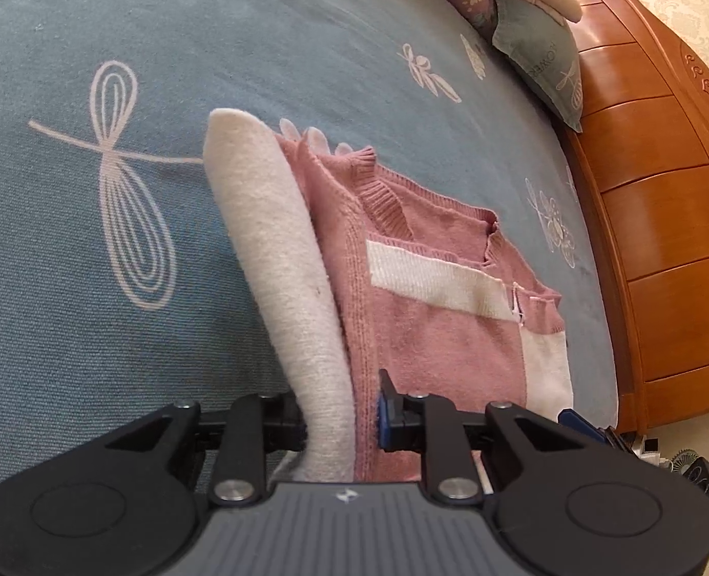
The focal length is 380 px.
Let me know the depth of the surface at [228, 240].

around 18.5 centimetres

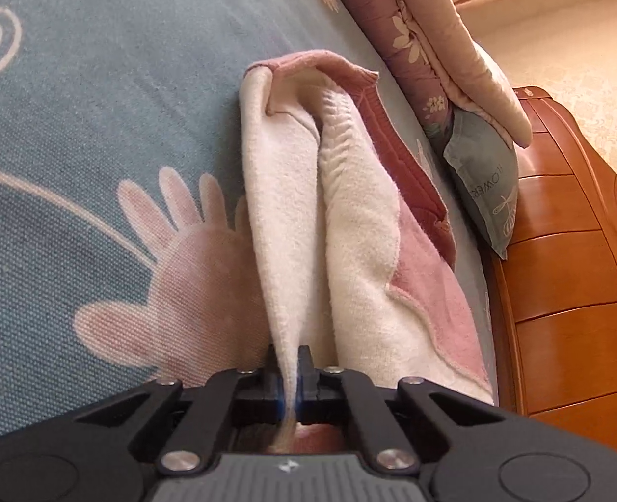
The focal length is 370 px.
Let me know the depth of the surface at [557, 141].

around 116.2 centimetres

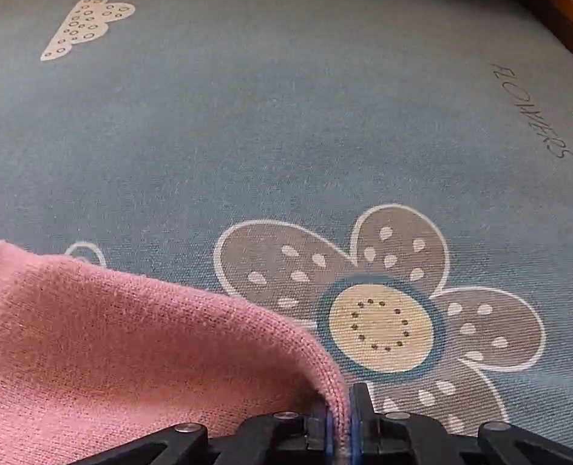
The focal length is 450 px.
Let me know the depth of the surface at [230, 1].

around 38.0 centimetres

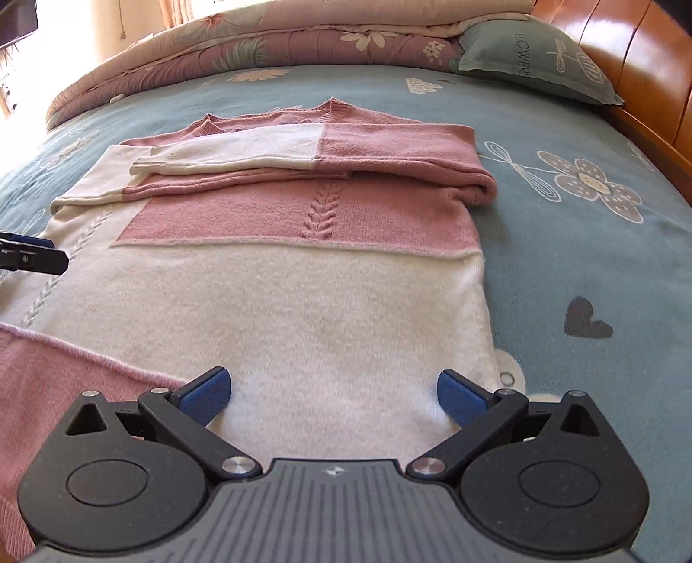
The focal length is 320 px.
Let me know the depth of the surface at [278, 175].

around 25.1 centimetres

